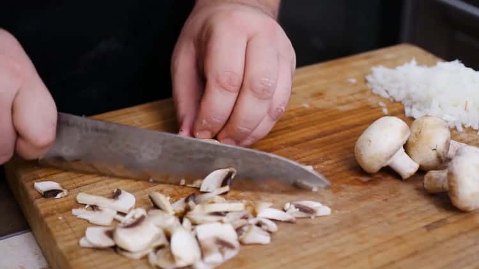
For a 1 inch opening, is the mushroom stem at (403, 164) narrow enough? yes
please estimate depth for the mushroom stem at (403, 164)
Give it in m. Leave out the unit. 0.639
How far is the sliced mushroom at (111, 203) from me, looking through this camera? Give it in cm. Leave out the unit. 61.4
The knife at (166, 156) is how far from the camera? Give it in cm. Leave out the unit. 63.7
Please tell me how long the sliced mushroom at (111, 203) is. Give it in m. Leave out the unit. 0.041
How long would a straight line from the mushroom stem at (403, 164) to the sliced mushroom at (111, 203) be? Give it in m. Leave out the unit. 0.210
